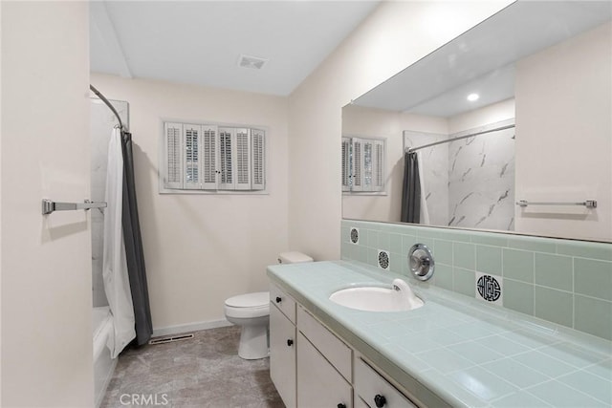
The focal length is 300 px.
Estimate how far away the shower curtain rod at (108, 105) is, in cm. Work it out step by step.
Edges: (91, 84), (127, 130)
Physical size ≈ 45.0 cm
Size in the image = √((127 - 91)² + (130 - 84)²) = 58 px
Depth = focal length × physical size / size in the image = 300 × 45.0 / 58 = 232.8 cm
